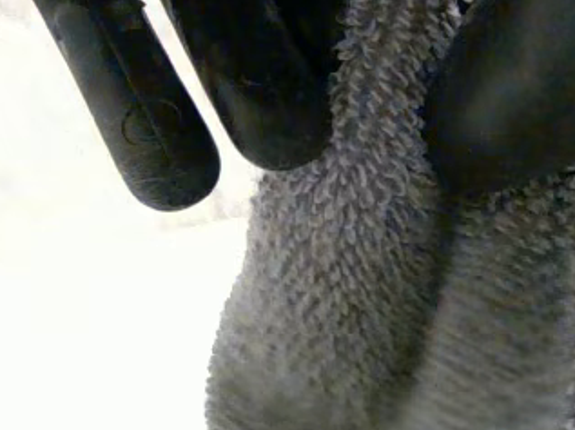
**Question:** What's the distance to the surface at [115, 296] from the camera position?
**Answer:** That's 54.0 cm.

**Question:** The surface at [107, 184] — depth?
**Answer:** About 64.2 cm from the camera.

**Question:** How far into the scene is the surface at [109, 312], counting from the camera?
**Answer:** Its depth is about 50.9 cm.

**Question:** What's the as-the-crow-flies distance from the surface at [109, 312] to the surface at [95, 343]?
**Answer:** I get 4.9 cm.

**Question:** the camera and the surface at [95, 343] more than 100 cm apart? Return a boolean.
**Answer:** false

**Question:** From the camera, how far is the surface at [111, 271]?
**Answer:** The depth is 59.9 cm.

